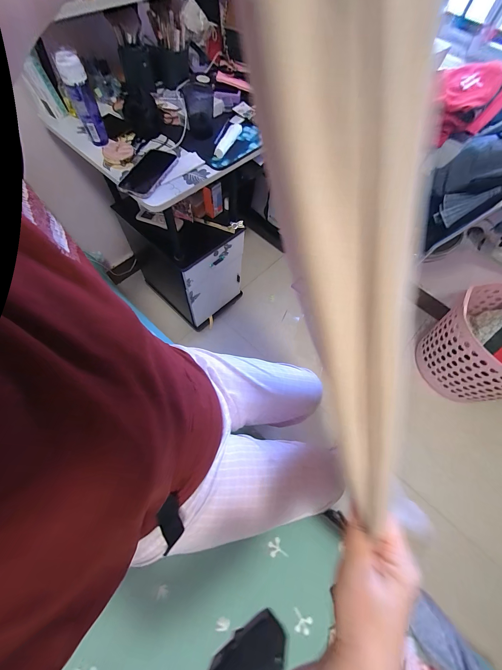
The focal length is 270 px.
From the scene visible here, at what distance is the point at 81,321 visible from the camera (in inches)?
7.85

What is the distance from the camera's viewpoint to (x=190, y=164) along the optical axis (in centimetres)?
67.2

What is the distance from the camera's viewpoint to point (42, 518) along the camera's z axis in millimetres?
162

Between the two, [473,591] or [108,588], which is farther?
[473,591]

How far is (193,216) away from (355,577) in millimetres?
972

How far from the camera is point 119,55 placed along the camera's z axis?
0.69 m

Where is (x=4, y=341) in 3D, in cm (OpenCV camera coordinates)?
(-14.8, 0.4, 16.0)

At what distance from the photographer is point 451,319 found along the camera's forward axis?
1056mm

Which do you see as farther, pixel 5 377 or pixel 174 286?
pixel 174 286

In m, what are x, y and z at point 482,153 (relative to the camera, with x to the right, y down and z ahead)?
(0.623, -0.488, 0.715)

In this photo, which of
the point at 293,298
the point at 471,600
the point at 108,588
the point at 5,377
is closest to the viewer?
the point at 5,377

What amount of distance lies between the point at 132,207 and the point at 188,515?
3.085 feet

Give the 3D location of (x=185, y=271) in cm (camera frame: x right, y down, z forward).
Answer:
(-20.9, -20.4, 85.1)

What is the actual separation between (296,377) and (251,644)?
470 millimetres

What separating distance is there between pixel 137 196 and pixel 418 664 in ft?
3.35

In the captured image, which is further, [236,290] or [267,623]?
[236,290]

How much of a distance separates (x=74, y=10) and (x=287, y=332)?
1.17 metres

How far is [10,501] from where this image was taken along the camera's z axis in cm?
15.4

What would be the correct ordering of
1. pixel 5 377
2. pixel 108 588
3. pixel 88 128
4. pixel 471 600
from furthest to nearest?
1. pixel 471 600
2. pixel 88 128
3. pixel 108 588
4. pixel 5 377

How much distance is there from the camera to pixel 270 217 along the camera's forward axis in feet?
4.39

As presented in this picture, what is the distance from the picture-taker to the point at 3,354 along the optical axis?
0.522 ft

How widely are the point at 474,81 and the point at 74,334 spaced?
1.40 m

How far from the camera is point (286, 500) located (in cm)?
48.9
